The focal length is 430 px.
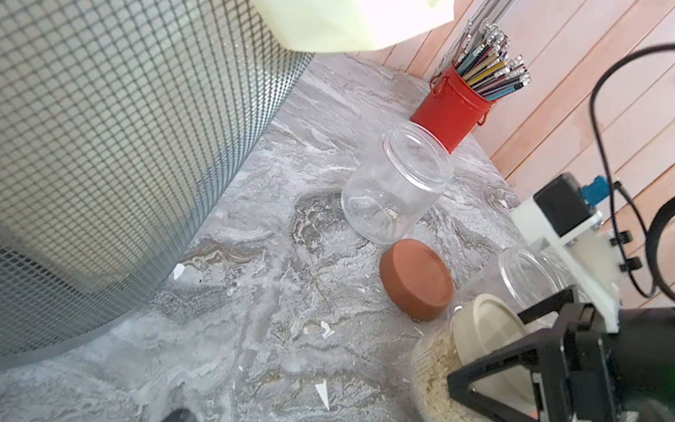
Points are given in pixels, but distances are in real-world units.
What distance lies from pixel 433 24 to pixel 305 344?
24.6 centimetres

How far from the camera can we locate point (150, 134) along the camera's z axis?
0.16 metres

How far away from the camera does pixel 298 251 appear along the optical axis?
391 mm

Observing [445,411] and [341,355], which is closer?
[445,411]

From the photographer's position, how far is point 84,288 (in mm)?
227

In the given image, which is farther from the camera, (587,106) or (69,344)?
(587,106)

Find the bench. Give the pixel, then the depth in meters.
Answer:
[283, 385], 0.314 meters

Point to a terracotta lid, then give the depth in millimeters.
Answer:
(414,279), 416 millimeters

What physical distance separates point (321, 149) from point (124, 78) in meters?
0.37

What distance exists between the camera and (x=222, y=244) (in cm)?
35.8

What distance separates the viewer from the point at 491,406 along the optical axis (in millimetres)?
260

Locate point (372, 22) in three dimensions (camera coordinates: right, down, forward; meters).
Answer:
(0.012, -0.058, 0.137)

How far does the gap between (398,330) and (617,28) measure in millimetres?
635

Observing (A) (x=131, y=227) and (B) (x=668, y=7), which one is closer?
(A) (x=131, y=227)

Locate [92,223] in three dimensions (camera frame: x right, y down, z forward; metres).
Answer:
(-0.089, 0.003, 0.184)

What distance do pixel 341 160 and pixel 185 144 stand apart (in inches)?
13.25

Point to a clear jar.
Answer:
[423,362]

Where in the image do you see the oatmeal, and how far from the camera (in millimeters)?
(449, 404), 291 millimeters

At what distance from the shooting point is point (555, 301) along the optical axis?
0.29 m

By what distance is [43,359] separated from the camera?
0.26 m

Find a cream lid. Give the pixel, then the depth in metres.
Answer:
[484,328], 0.290 metres

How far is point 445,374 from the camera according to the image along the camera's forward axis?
29.4cm
